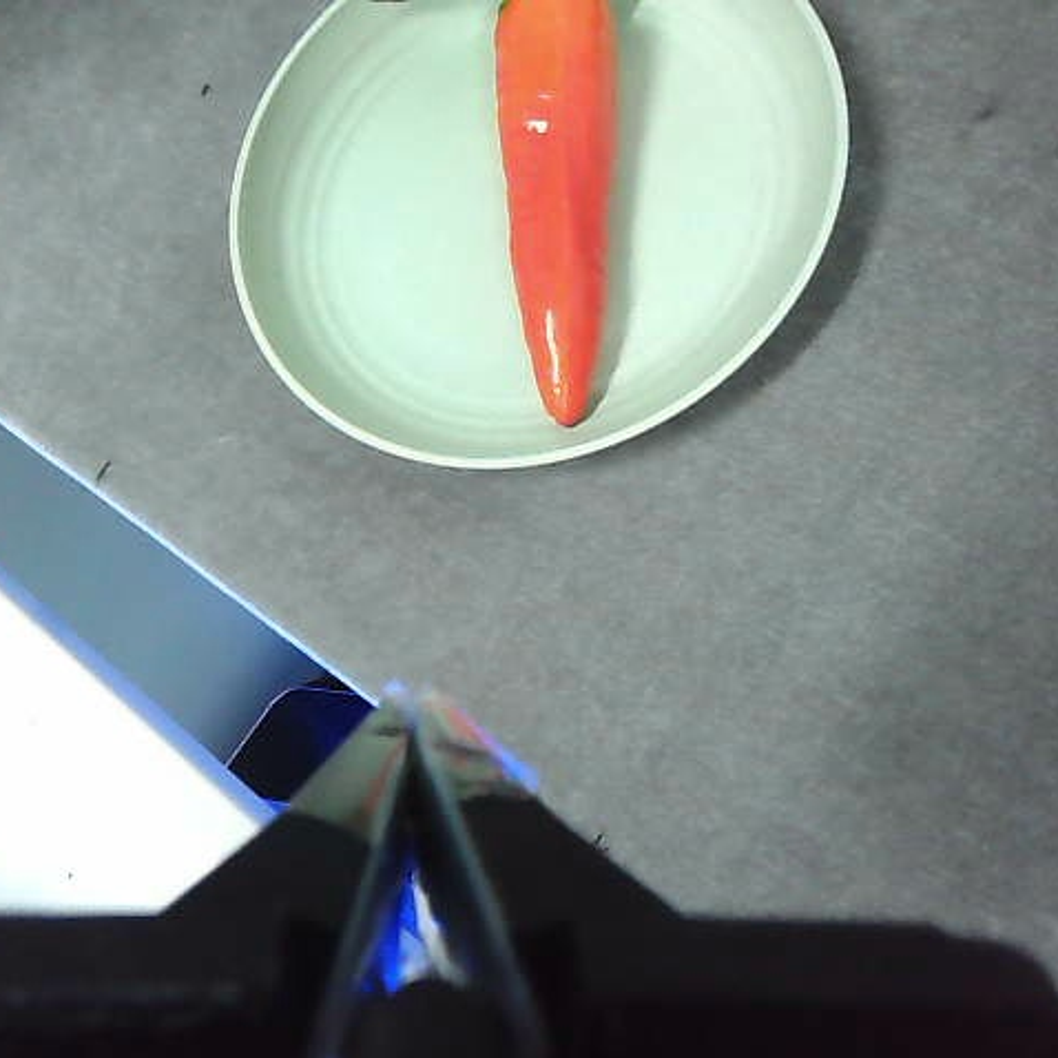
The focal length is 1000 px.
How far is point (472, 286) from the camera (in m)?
0.34
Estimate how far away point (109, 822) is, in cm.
34.3
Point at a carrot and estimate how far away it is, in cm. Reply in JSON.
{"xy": [556, 45], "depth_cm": 31.0}
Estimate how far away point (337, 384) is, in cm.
33.5
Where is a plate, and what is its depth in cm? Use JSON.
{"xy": [368, 222], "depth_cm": 36.2}
